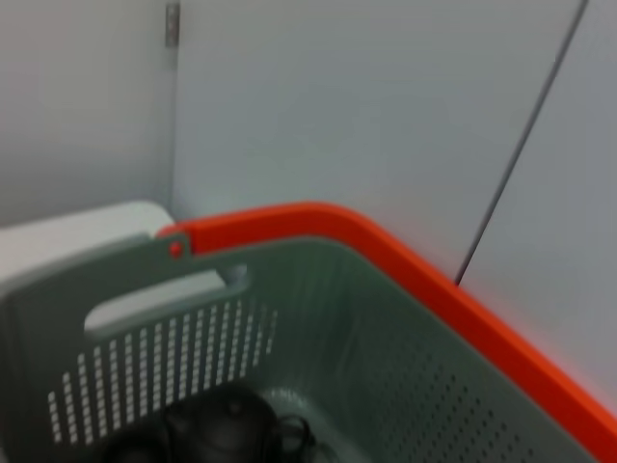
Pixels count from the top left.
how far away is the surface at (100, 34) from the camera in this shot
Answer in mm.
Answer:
586 mm
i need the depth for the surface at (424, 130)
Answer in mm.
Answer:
355 mm
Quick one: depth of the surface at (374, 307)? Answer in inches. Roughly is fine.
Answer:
16 in
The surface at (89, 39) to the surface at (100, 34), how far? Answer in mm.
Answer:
12 mm
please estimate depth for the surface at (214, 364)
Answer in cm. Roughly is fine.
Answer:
44 cm
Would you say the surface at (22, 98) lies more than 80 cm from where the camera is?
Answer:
no
